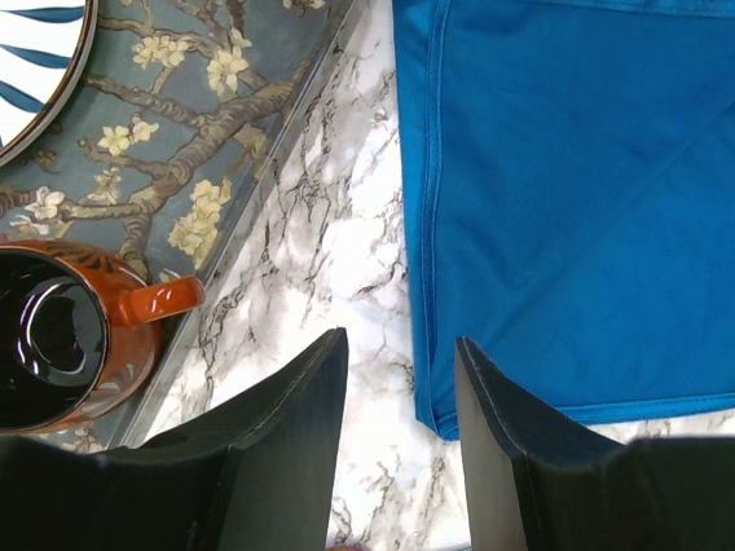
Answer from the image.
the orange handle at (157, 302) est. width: 1.3 cm
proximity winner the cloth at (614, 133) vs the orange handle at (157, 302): the orange handle
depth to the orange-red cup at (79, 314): 23.4 cm
